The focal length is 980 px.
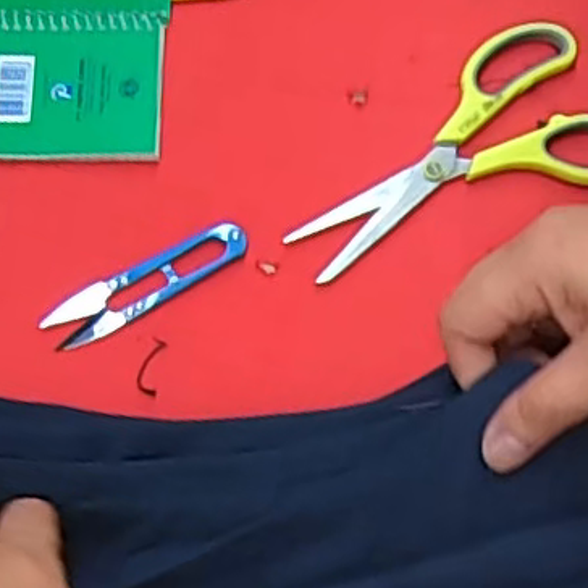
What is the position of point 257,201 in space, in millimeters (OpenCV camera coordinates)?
(-18, -47, 489)

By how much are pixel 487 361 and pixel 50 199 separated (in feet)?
0.76

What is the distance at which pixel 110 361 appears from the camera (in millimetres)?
458

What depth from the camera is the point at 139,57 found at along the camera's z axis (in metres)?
0.50

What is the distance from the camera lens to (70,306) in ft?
1.53

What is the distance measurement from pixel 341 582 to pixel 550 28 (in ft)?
1.01

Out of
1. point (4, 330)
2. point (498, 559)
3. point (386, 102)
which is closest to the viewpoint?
point (498, 559)

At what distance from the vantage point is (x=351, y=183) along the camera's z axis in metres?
0.50

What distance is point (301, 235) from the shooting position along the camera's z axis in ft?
1.58

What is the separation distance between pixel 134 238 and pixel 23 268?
56mm

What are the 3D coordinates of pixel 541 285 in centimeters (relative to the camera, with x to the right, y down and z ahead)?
(9.1, -0.3, 36.6)

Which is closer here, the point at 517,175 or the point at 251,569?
the point at 251,569

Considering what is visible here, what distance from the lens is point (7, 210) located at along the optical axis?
481 millimetres

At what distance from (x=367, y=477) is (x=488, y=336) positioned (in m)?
0.08

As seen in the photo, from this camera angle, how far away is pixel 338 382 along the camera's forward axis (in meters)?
0.47

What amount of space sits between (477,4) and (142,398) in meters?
0.28

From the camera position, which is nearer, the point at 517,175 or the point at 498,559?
the point at 498,559

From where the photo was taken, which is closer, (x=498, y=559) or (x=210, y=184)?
(x=498, y=559)

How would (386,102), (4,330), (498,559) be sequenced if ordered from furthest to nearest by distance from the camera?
(386,102) → (4,330) → (498,559)

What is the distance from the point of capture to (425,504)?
39.9cm

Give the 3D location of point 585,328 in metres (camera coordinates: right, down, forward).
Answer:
(0.107, 0.013, 0.367)

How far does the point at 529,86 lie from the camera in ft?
1.69

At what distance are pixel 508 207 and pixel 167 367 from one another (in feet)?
0.62
